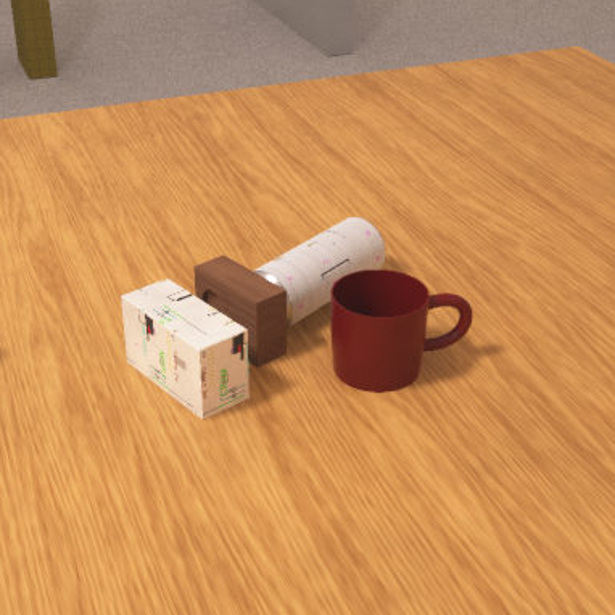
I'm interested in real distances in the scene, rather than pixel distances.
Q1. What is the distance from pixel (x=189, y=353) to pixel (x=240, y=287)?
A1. Around 88mm.

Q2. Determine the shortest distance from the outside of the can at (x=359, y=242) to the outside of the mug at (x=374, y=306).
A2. Around 38mm.

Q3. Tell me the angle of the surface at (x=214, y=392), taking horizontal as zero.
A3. Around 90°.

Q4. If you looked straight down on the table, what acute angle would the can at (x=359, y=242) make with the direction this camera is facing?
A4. Around 39°.

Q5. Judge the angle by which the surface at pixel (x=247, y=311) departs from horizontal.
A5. Around 90°.

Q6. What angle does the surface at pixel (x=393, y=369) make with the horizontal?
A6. Around 86°.

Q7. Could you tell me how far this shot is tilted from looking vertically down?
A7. Around 59°.

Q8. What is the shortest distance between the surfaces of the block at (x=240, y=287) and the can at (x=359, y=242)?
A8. Around 4mm.

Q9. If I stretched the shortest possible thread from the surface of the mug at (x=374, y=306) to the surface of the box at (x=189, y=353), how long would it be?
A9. Around 68mm.

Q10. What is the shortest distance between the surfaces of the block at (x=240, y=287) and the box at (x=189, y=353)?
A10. Around 28mm.

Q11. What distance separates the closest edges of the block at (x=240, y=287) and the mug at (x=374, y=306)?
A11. Around 36mm.

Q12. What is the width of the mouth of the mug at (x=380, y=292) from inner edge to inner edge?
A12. Around 70mm.

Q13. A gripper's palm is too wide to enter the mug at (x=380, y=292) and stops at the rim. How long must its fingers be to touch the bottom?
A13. Around 60mm.

